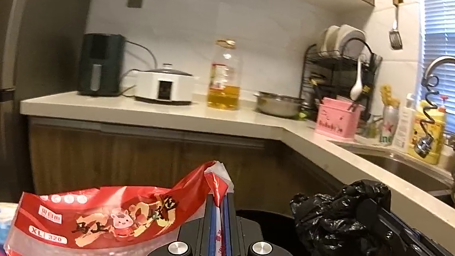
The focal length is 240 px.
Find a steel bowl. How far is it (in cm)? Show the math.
Location: (278, 103)
Endpoints: (256, 101), (299, 109)
Apparent size = sqrt((299 - 256)^2 + (109 - 101)^2) = 44 px
Actual size: about 22.4 cm
Depth = focal length * actual size / apparent size = 240 * 22.4 / 44 = 122.2 cm
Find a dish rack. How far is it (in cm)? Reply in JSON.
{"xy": [342, 64], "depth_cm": 108.8}
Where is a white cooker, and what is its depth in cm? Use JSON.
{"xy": [166, 85], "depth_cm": 96.4}
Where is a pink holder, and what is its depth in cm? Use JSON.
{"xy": [336, 124], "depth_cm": 77.7}
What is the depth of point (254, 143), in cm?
84.7
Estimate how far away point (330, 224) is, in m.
0.161
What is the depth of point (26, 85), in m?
0.672
